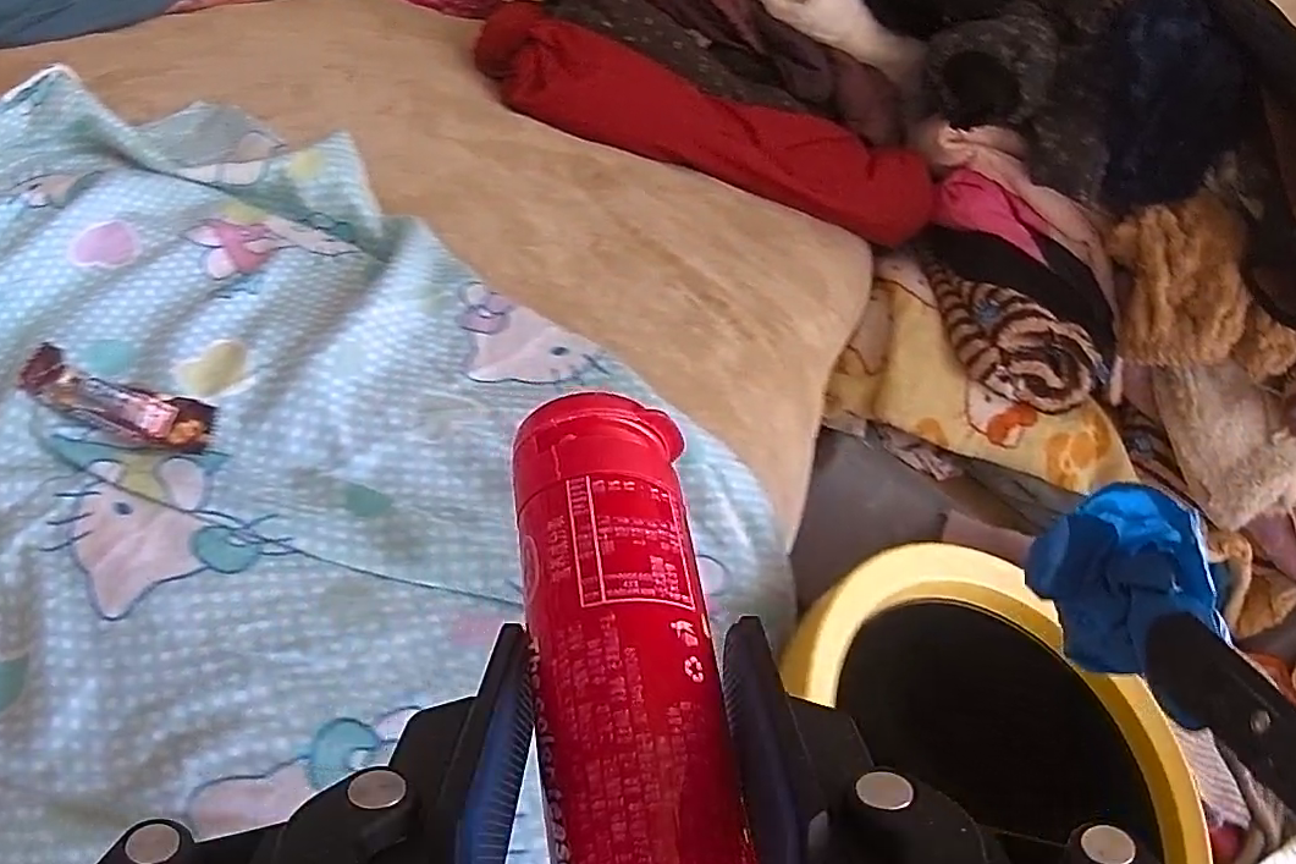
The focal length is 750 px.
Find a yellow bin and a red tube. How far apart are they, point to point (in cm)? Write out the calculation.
Yellow bin: at (880, 599), depth ≈ 31.8 cm
Red tube: at (641, 709), depth ≈ 9.7 cm
Difference across the image ≈ 11.5 cm
Depth difference = 31.8 - 9.7 = 22.1 cm
Straight-line distance = √(difference across the image² + depth difference²) = √(11.5² + 22.1²) = 24.9 cm
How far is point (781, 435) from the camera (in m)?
0.460
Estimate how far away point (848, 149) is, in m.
0.768
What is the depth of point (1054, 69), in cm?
68.2
